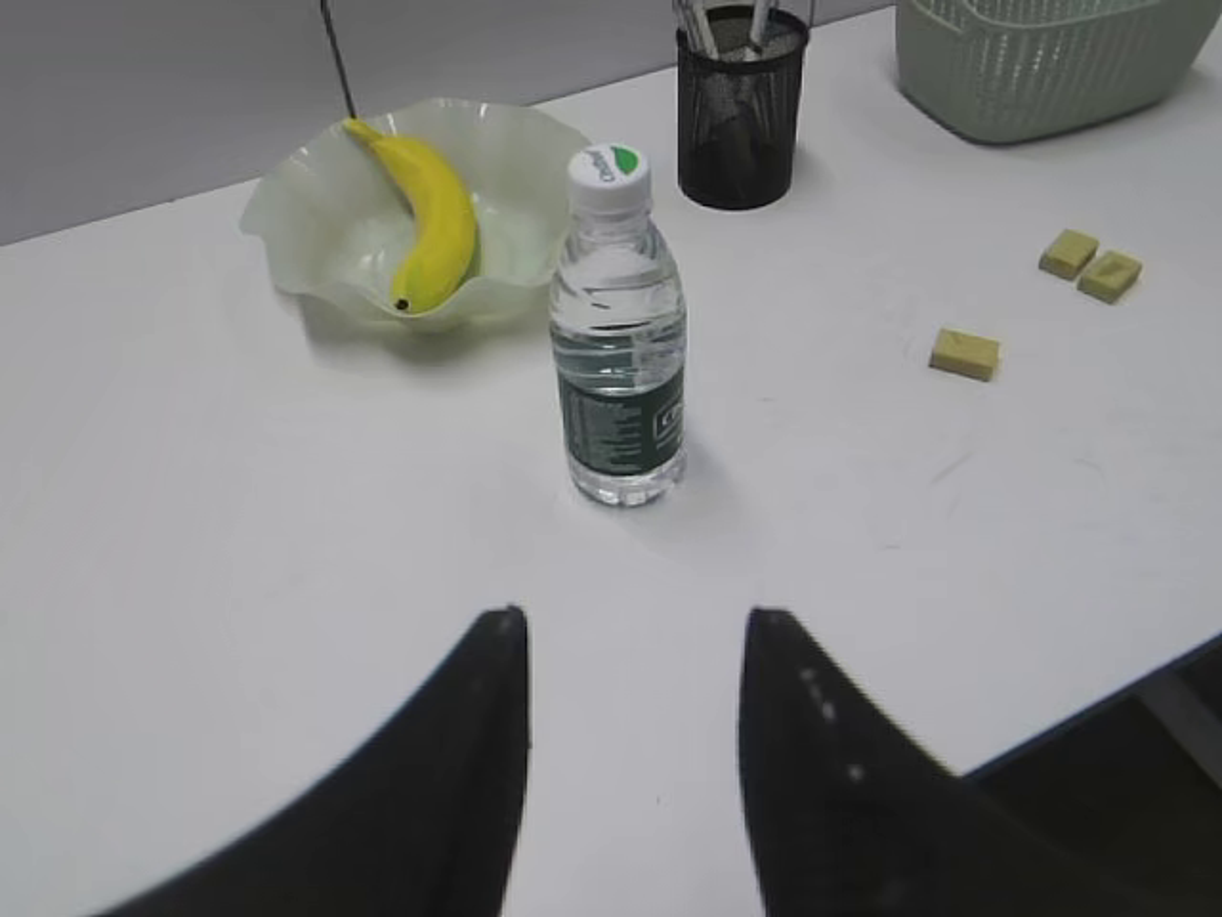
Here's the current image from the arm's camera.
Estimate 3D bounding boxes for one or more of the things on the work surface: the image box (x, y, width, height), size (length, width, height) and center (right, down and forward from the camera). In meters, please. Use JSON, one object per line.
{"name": "clear plastic water bottle", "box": [552, 145, 133, 361], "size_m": [0.044, 0.043, 0.170], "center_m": [0.004, -0.041, 0.397]}

